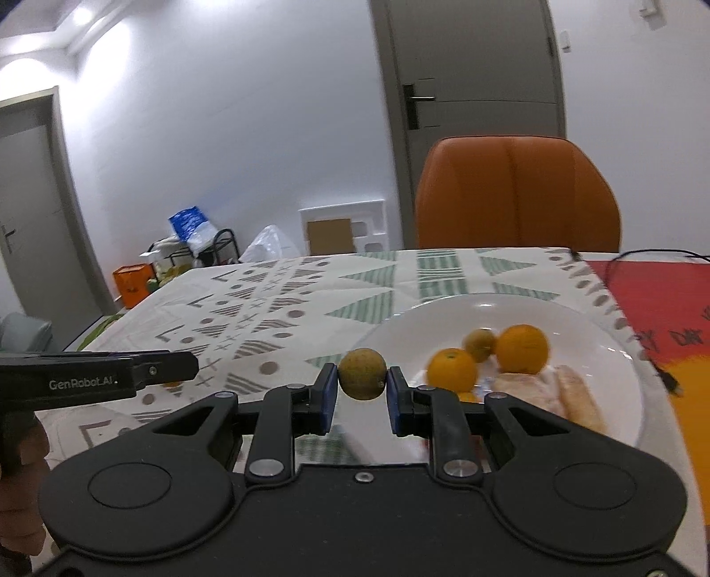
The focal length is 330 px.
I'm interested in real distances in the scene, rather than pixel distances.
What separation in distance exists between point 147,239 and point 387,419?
250.2 cm

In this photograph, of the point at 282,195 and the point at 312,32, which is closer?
the point at 312,32

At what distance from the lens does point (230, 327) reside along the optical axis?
369 millimetres

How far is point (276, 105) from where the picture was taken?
4.953 ft

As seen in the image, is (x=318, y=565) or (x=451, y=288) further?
(x=451, y=288)

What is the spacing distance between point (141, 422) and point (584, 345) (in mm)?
386

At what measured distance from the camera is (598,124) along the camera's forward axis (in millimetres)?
958

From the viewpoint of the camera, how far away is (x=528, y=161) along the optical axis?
64.3 centimetres

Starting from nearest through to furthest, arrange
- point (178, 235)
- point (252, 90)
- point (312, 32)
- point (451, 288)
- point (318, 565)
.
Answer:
1. point (318, 565)
2. point (451, 288)
3. point (312, 32)
4. point (252, 90)
5. point (178, 235)

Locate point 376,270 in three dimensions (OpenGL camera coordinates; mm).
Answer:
(16, 30, -444)

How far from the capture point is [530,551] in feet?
0.109

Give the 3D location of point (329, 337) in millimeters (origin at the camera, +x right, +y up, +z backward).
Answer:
(-34, -44, -320)

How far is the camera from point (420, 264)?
1.451 feet

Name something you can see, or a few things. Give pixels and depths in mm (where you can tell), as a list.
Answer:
- small brownish fruit (479, 345): 244 mm
- brownish-green round fruit (362, 374): 126 mm
- red mat (657, 302)

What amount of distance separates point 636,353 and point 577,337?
61 mm

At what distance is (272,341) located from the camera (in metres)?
0.318

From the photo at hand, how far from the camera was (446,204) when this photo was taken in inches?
25.00

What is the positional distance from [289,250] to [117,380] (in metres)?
1.647
